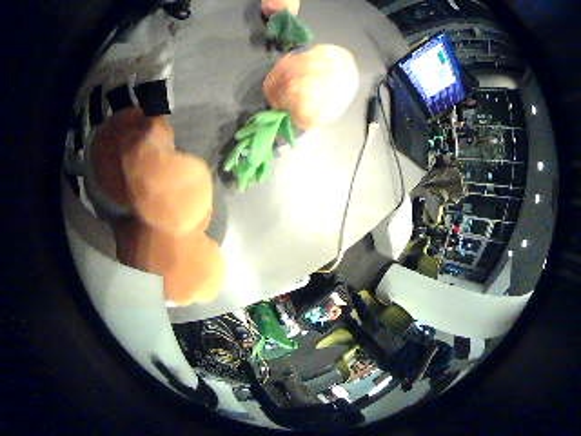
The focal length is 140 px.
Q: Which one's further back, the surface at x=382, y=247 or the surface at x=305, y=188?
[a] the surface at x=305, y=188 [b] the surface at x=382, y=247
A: [b] the surface at x=382, y=247
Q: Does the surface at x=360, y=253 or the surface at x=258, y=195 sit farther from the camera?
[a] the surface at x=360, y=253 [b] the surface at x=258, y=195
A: [a] the surface at x=360, y=253
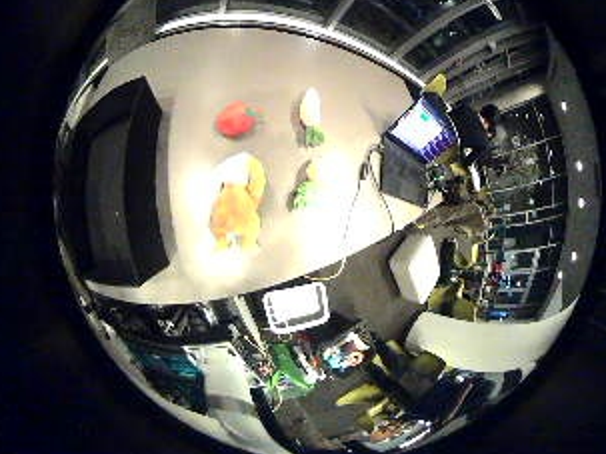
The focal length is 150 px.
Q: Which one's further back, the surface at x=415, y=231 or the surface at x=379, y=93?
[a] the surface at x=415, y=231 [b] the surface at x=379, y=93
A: [a] the surface at x=415, y=231
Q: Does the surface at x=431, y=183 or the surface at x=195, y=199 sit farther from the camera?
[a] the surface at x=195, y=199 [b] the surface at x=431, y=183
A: [b] the surface at x=431, y=183
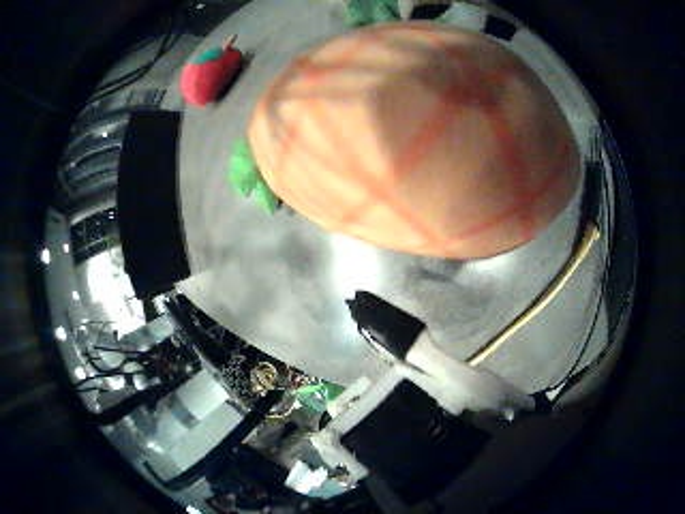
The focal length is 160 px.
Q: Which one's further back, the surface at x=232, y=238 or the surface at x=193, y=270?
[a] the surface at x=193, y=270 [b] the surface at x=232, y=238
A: [a] the surface at x=193, y=270
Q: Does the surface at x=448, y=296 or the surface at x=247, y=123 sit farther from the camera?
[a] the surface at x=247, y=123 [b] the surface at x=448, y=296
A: [a] the surface at x=247, y=123
